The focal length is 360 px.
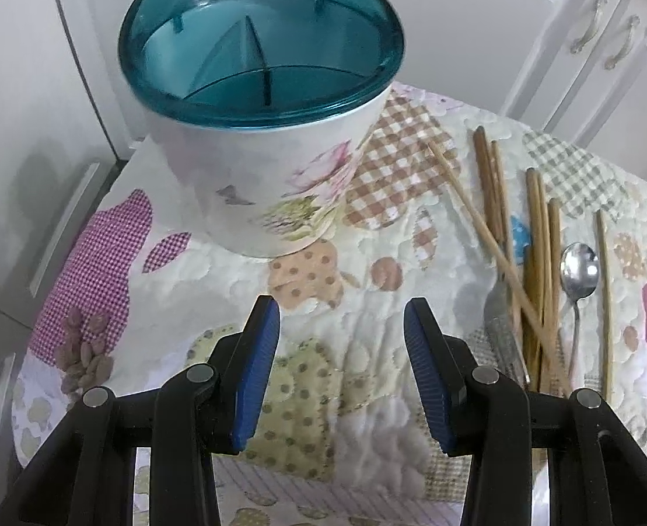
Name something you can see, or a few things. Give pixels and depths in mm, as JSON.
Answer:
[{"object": "quilted table", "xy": [169, 249], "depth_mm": 201}, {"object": "white floral utensil holder", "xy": [286, 185], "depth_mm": 135}, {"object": "metal spoon", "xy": [578, 272], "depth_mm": 206}]

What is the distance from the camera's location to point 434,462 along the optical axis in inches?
6.27

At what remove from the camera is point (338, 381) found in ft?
0.58

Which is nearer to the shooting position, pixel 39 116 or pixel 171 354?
pixel 171 354

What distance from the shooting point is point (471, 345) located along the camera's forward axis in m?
0.19

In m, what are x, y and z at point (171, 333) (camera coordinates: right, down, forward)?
(-0.082, 0.039, 0.179)

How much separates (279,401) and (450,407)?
11.4 cm

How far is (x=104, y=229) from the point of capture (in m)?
0.20

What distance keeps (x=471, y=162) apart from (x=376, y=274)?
12.8 centimetres

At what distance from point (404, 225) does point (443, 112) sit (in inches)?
5.03

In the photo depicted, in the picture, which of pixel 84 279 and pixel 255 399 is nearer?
pixel 255 399

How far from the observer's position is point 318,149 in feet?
0.40

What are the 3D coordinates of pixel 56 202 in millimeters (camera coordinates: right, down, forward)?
(-551, -105, 580)

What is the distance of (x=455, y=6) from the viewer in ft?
1.17

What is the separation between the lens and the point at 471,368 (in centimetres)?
8.3

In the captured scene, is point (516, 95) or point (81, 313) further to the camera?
point (516, 95)

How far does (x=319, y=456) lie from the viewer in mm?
158

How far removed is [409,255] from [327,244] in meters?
0.05
